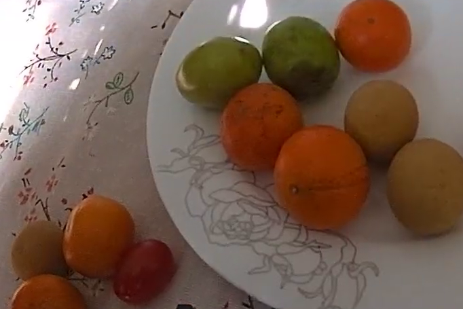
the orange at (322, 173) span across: 3.0 cm
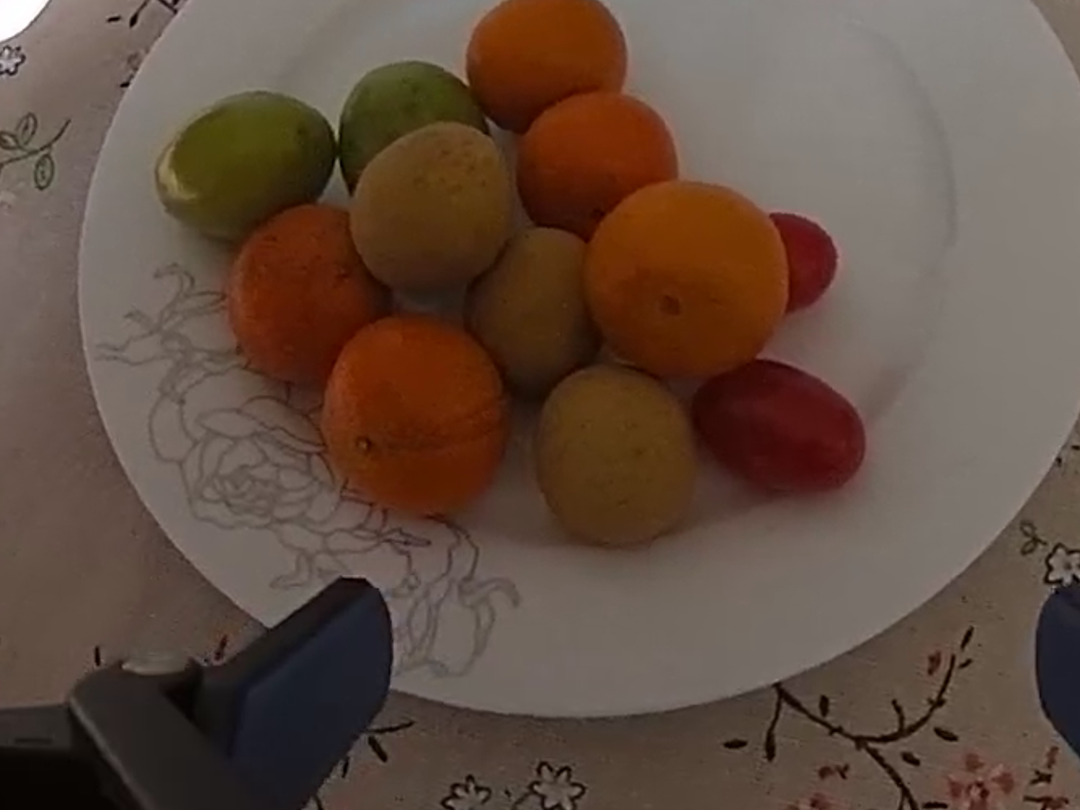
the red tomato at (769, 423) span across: 2.1 cm
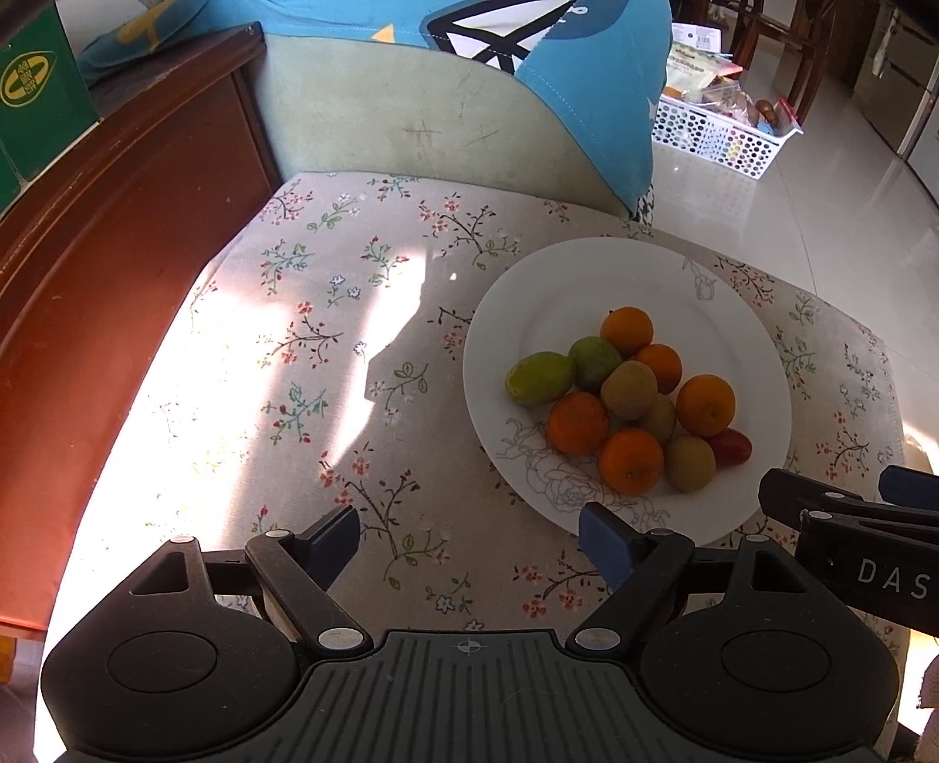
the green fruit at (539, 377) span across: 3.6 cm
